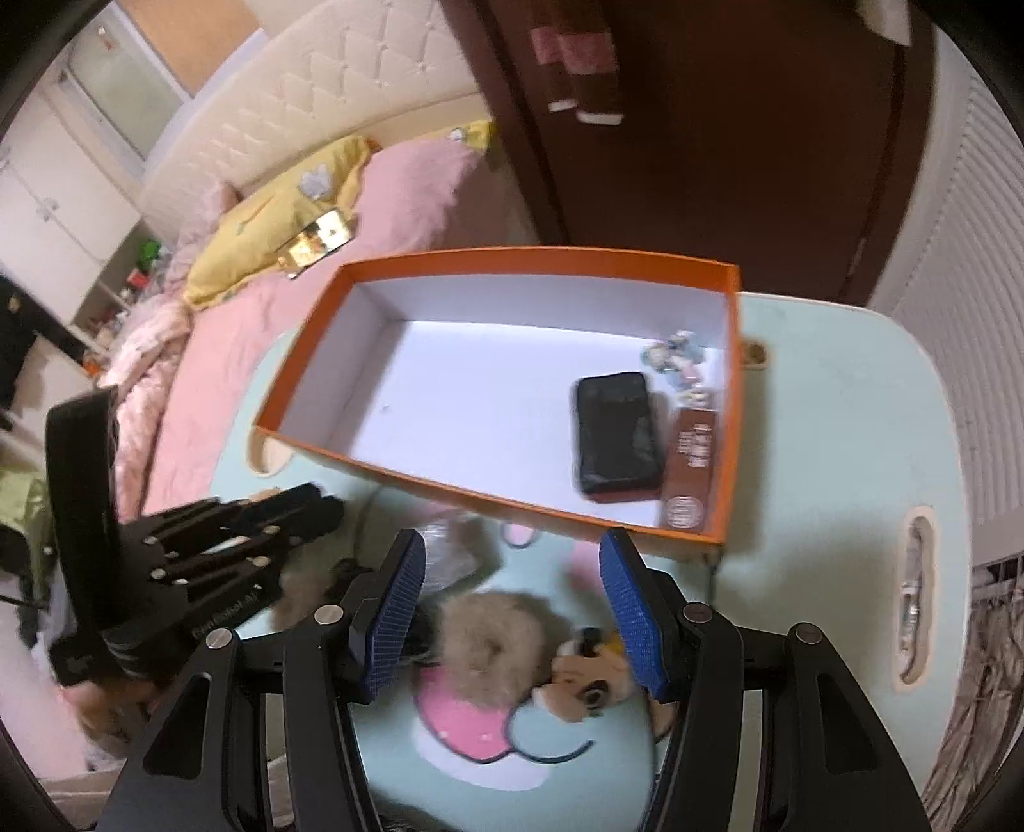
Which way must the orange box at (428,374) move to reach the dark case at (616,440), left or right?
right
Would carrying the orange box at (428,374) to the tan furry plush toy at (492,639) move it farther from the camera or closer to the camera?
closer
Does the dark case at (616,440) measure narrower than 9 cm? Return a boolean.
true
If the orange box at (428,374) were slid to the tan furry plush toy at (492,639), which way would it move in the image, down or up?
down
